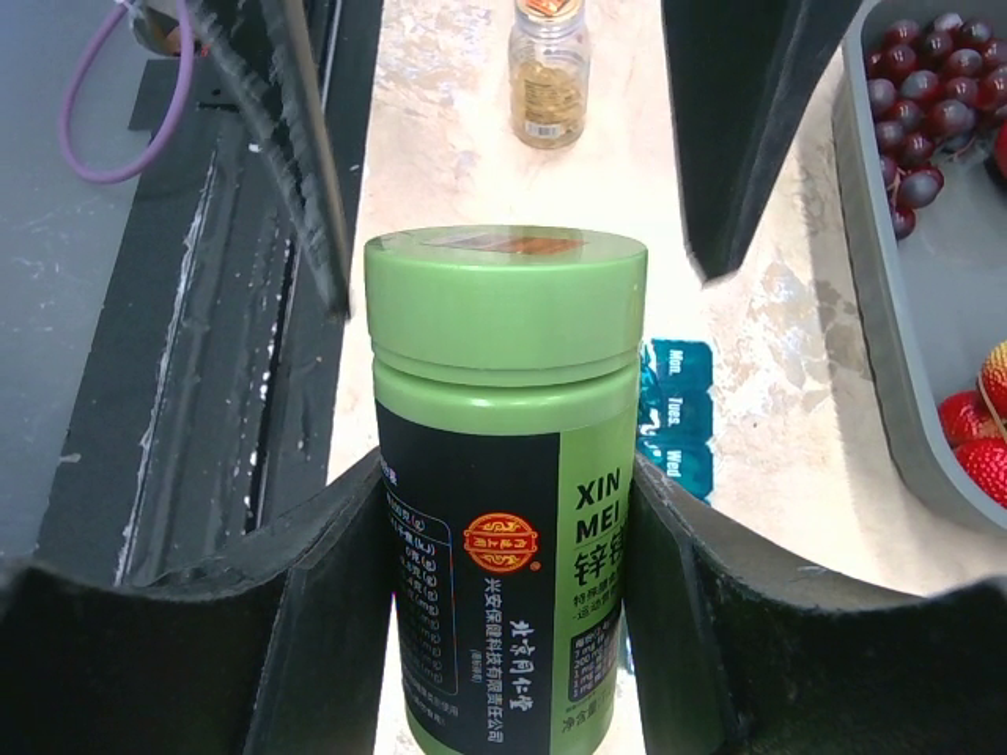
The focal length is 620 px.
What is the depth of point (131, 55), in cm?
45.4
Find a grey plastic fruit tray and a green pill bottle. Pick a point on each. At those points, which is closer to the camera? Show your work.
Grey plastic fruit tray: at (932, 290), depth ≈ 36.7 cm
Green pill bottle: at (505, 326), depth ≈ 8.9 cm
Depths: 8.9 < 36.7
Answer: green pill bottle
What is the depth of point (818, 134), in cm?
41.5
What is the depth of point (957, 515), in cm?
29.3
